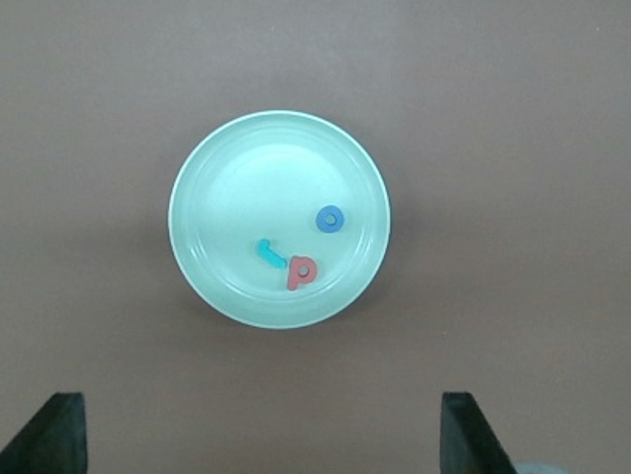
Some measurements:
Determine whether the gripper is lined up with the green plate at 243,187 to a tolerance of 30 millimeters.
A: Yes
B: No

B: No

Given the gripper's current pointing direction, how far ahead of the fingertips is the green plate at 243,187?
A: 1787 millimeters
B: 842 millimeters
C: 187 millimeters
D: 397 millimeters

D: 397 millimeters

